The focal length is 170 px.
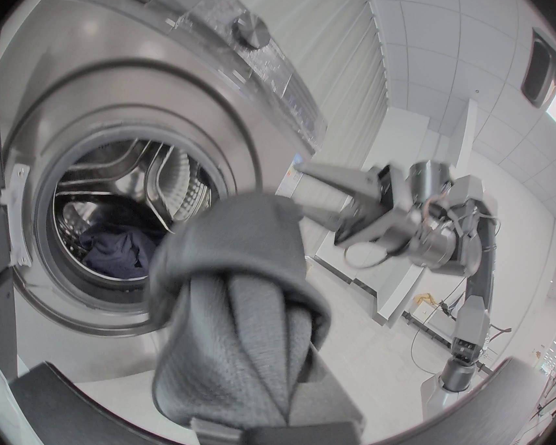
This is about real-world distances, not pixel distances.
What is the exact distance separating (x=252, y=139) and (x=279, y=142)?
6.2 centimetres

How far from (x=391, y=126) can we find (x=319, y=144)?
9.181 ft

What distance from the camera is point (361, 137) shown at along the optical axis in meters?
1.86

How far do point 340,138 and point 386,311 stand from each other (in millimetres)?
1799

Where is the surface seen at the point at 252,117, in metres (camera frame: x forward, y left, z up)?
(0.240, 0.040, 0.166)

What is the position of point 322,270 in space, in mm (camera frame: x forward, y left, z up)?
(2312, -642, -676)

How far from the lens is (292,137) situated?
321 millimetres

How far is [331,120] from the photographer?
1.26 metres

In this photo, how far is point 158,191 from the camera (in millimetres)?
427

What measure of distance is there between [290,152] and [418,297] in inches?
102.91

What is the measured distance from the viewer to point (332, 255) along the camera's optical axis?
2.48 meters

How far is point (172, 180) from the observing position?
45.5 centimetres

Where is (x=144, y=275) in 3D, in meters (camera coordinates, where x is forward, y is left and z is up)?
(0.303, 0.296, -0.116)

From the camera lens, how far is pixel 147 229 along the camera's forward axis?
0.42 m

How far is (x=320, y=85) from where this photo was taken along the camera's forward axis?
96.2 cm

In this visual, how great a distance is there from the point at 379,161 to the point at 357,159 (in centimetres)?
48.7

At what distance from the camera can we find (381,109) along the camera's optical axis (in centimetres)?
203.2

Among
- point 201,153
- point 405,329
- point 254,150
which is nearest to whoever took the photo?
point 201,153

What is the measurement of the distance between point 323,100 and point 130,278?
1446mm

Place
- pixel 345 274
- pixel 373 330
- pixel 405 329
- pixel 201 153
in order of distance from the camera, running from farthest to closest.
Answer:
pixel 345 274 → pixel 405 329 → pixel 373 330 → pixel 201 153

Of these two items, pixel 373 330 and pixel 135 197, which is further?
pixel 373 330

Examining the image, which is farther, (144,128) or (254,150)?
(254,150)
